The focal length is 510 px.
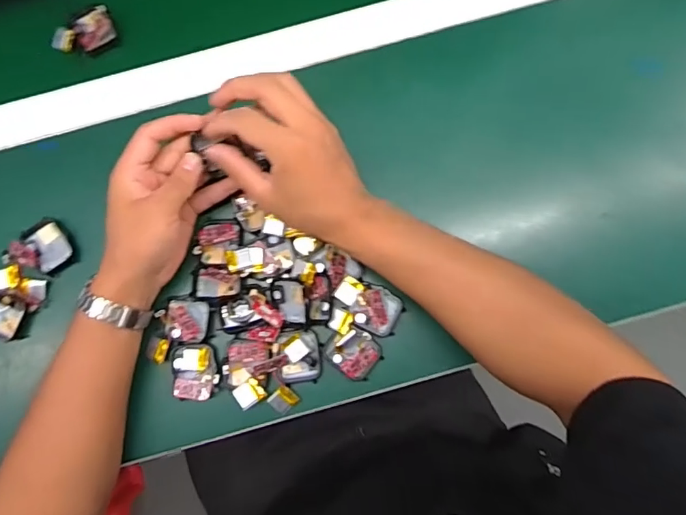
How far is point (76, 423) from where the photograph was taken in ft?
1.221

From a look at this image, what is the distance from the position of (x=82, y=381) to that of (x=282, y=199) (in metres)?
0.204

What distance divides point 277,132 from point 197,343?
191mm

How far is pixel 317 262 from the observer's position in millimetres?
433

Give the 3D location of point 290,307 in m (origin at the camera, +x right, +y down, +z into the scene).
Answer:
(-0.045, 0.043, 0.427)

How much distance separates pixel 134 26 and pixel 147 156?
0.159 meters

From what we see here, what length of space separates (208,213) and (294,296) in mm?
106

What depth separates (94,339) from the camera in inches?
14.91

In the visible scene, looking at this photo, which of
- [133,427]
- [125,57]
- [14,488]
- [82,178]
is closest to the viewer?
[14,488]

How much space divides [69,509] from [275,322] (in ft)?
0.670

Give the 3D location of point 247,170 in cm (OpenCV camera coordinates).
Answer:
(-7.1, -6.4, 37.1)

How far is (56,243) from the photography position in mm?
443

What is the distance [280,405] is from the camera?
421 millimetres

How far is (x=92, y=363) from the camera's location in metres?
0.379

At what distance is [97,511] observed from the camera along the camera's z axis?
0.386 m

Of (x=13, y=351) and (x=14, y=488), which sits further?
(x=13, y=351)

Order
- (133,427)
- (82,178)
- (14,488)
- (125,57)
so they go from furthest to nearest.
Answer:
1. (82,178)
2. (125,57)
3. (133,427)
4. (14,488)

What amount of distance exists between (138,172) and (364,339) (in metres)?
0.221

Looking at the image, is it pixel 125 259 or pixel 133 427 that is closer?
pixel 125 259

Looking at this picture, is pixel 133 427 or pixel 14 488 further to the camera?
pixel 133 427

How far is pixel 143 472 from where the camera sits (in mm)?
1037

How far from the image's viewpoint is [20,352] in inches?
16.96

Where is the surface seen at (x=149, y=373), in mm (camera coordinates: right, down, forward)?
(-164, 98, 422)
